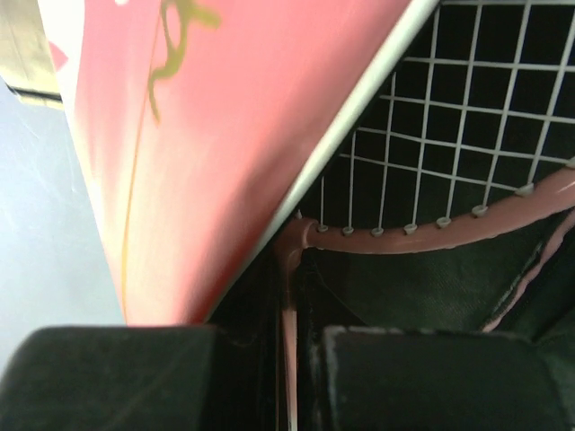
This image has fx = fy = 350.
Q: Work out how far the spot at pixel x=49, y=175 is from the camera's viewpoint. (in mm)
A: 615 millimeters
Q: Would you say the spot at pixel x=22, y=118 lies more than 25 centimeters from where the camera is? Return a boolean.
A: true
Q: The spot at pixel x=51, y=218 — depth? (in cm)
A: 63.5 centimeters
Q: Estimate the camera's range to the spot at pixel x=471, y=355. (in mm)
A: 32 millimeters
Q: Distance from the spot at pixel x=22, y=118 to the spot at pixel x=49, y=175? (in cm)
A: 9.9 centimeters
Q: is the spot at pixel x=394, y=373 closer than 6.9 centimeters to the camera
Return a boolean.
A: true
